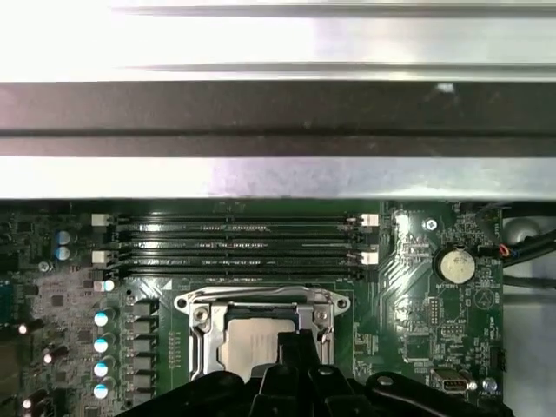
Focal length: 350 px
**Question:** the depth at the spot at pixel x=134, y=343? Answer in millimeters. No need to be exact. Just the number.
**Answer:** 195

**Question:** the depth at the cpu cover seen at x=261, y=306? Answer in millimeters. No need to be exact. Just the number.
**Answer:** 199

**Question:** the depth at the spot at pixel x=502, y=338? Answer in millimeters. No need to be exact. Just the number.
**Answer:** 202

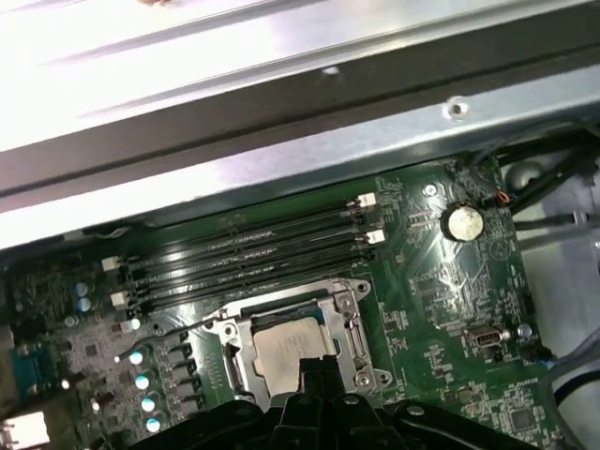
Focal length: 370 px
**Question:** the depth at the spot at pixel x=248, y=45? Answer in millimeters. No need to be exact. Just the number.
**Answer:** 242

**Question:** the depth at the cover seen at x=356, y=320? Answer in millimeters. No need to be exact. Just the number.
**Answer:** 214

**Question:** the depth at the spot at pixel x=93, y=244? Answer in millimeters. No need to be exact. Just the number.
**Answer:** 222

